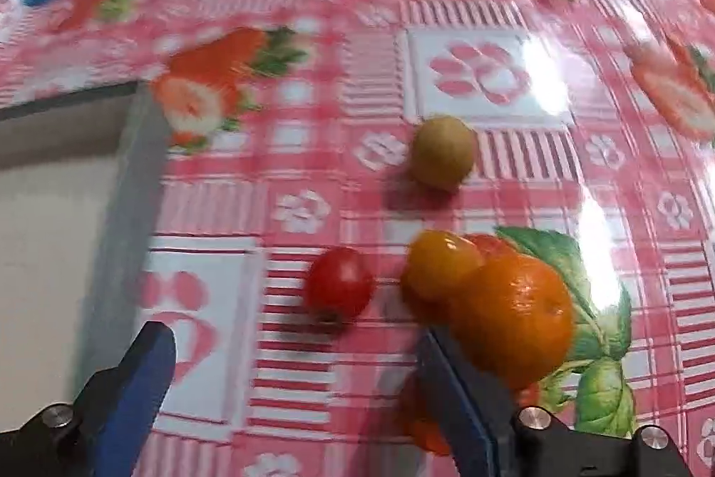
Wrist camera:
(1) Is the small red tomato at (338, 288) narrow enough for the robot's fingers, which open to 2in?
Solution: yes
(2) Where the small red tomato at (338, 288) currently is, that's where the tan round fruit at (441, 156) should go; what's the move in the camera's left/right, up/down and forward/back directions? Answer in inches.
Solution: 1.5in left, 1.6in down, 0.6in back
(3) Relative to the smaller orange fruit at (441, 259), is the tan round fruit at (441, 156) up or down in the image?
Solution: up
